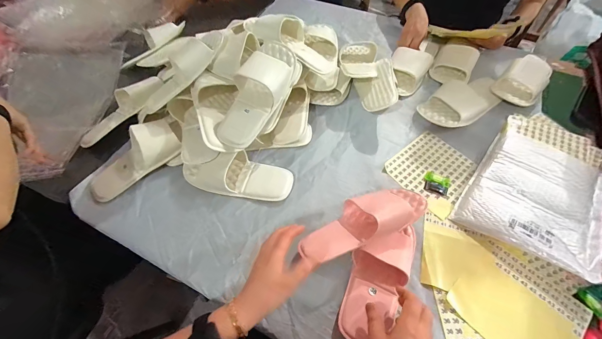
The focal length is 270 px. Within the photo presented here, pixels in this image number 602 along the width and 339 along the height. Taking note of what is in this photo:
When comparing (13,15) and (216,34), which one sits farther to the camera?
(13,15)

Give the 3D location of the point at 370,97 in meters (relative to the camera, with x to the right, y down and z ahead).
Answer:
(0.160, -0.165, 0.619)

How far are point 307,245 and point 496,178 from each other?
0.410 meters

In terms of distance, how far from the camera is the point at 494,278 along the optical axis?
0.462 meters

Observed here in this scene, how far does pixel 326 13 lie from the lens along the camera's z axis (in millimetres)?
947

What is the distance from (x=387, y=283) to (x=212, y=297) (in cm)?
29.7

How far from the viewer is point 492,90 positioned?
67.5 centimetres

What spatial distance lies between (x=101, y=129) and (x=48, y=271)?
1.067ft

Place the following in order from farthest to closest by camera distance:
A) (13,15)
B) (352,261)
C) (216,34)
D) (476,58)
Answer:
(13,15)
(476,58)
(216,34)
(352,261)

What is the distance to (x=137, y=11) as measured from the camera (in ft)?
3.498

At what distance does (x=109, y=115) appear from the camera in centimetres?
67.2

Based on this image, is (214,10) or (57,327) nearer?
(57,327)

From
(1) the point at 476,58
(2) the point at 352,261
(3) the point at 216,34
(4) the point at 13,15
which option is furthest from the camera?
(4) the point at 13,15

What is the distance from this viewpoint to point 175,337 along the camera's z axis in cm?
33.9

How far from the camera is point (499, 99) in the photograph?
0.683 m

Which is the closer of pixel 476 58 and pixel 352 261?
pixel 352 261

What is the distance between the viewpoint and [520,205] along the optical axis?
51.1cm

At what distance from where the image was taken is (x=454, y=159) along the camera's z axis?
59.7cm

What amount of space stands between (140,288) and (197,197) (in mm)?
762

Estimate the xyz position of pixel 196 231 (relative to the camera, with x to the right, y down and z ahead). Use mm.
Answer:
(-201, 120, 520)

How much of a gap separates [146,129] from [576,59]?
4.652 feet

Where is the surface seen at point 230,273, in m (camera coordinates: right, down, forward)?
(-0.122, 0.181, 0.470)

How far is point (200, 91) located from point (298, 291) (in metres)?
0.436
